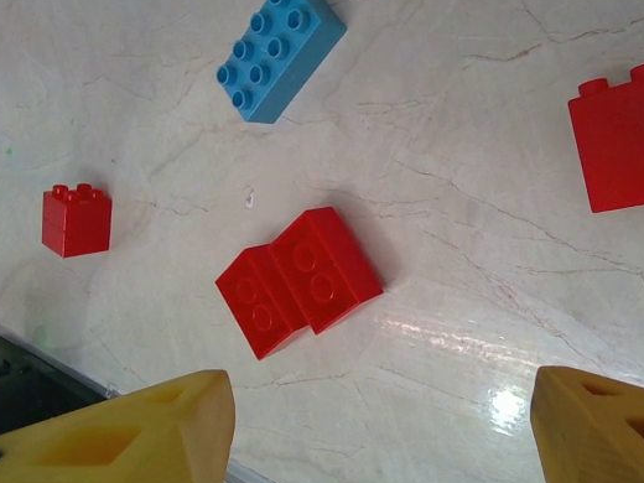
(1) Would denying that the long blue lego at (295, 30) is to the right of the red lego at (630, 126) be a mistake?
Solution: No.
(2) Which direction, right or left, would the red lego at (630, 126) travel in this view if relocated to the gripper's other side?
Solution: Left.
